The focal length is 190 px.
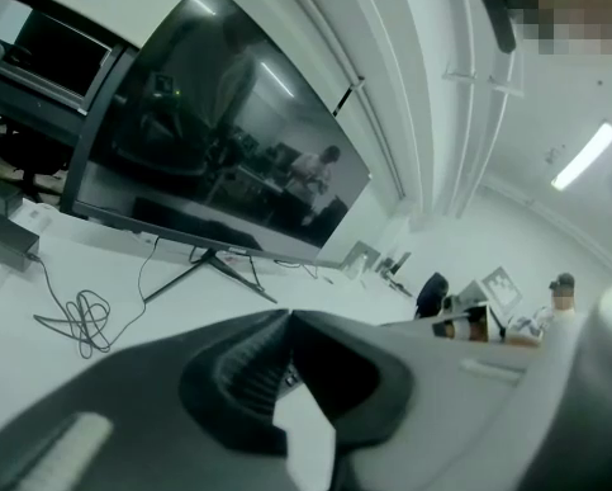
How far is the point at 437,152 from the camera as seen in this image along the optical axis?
1491 millimetres

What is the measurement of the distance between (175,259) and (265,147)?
0.336 m

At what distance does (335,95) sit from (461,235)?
278.9 cm

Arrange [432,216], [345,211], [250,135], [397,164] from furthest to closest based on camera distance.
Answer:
[432,216] > [397,164] > [345,211] > [250,135]

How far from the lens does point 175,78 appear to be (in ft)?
0.513

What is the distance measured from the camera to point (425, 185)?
79.93 inches

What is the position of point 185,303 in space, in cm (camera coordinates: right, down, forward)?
(-22.8, 12.0, 32.7)

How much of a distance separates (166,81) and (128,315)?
345 millimetres

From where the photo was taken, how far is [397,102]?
2.866ft

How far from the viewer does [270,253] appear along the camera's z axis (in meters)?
0.503

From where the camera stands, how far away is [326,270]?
115.8 centimetres

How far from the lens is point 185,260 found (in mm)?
424

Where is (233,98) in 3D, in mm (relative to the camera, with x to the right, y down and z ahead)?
(-106, -220, 222)

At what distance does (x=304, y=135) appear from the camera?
1.134ft

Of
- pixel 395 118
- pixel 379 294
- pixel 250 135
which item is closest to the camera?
pixel 250 135

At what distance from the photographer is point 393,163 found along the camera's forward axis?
1584mm

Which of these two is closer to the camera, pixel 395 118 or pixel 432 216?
pixel 395 118

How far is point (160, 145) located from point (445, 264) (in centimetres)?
325.1

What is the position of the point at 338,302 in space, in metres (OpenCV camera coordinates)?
(0.144, 0.250, 0.835)

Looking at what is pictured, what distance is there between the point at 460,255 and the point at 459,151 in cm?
184.7

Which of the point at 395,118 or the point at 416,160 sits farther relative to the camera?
the point at 416,160

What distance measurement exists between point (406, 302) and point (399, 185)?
123.7cm

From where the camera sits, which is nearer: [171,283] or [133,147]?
[133,147]
